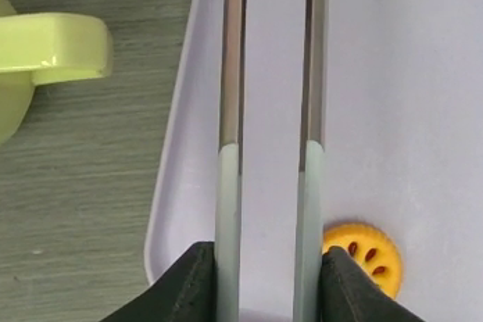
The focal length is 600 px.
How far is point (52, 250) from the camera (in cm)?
27.1
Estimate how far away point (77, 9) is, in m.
0.258
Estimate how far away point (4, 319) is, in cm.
27.4
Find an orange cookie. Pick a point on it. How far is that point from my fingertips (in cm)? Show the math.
Where the fingertips would meet: at (265, 258), depth ≈ 14.9 cm
Orange cookie: at (364, 236), depth ≈ 26.5 cm
Ahead = object depth - fingertip depth = 26.5 - 14.9 = 11.6 cm
Right of the fingertips ≈ 4.1 cm
Down from the fingertips ≈ 0.5 cm
Straight-line distance = √(ahead² + right² + down²) = √(11.6² + 4.1² + 0.5²) = 12.3 cm
